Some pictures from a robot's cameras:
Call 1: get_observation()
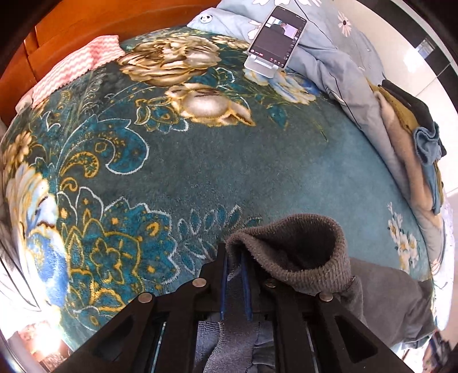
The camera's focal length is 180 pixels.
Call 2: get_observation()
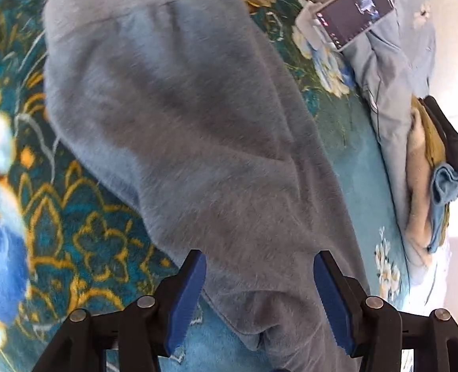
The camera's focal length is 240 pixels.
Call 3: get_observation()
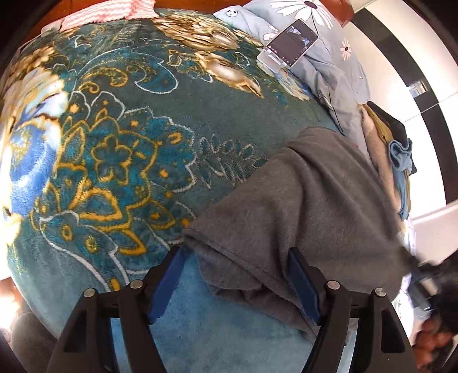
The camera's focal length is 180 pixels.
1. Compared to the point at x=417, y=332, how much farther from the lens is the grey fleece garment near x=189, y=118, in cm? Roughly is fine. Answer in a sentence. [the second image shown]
I'd say 10 centimetres.
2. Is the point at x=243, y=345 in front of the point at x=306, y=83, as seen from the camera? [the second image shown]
yes
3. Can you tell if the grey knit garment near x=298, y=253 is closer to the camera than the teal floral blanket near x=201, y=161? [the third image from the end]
yes
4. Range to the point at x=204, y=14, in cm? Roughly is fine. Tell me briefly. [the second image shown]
Roughly 13 centimetres from the viewpoint.
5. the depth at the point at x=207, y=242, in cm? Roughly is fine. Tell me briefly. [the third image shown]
Somewhere near 11 centimetres.
